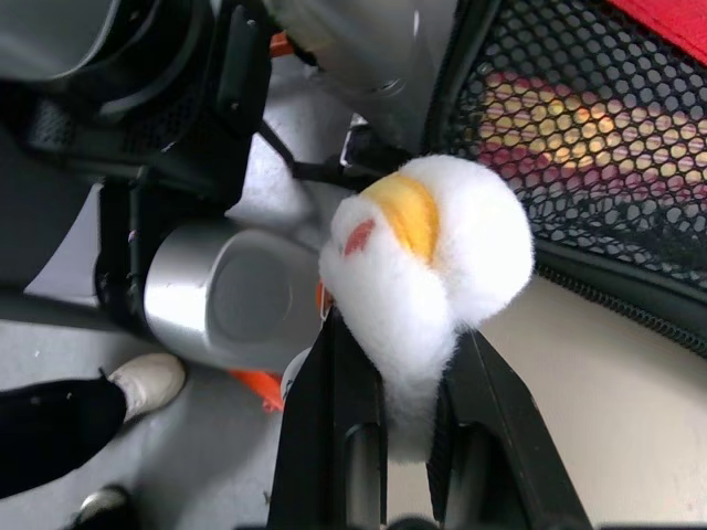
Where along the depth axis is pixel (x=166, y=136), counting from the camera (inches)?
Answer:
8.5 in.
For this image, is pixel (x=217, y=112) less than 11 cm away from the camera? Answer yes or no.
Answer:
No.
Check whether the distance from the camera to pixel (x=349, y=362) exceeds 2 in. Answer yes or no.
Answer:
Yes.
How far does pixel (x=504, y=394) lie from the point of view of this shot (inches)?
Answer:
2.6 in.
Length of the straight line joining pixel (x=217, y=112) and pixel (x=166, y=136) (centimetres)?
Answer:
3.1 cm.
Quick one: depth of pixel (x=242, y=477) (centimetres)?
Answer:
70.4 cm.
